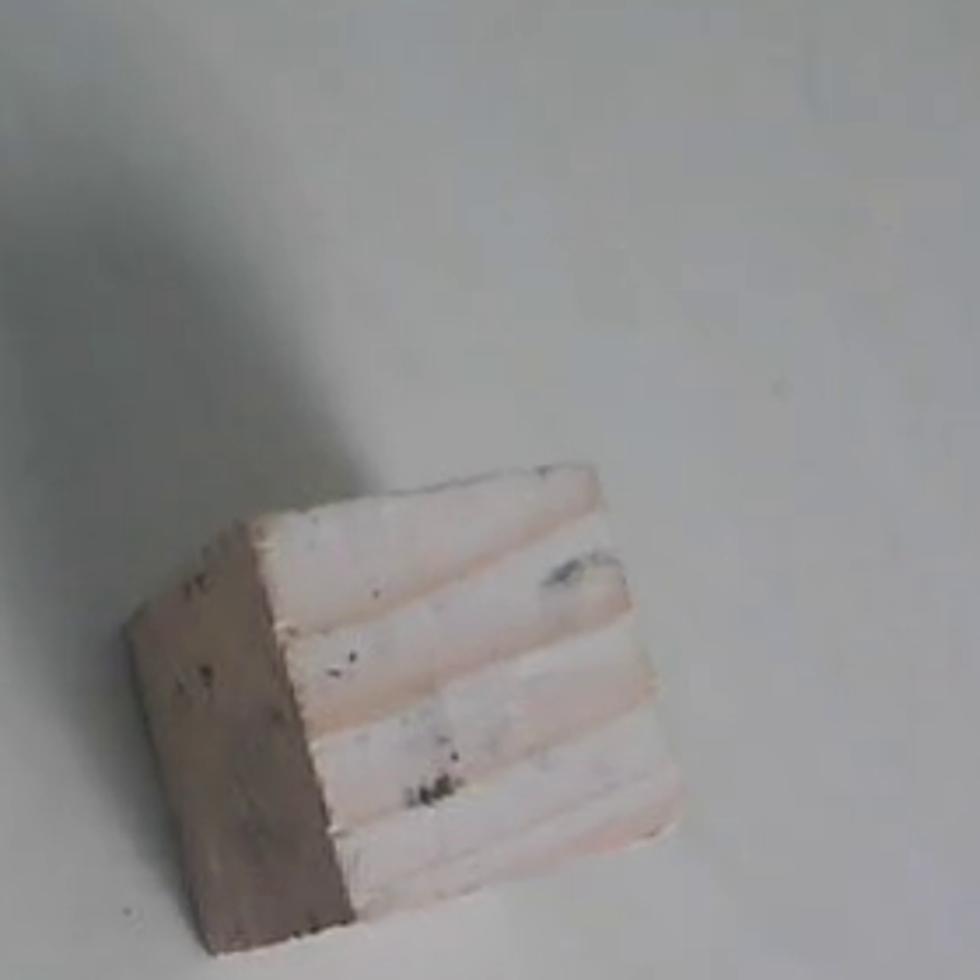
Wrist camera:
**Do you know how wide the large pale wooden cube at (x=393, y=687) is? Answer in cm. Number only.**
6.7

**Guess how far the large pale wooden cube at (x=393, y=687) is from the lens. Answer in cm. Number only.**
20.3

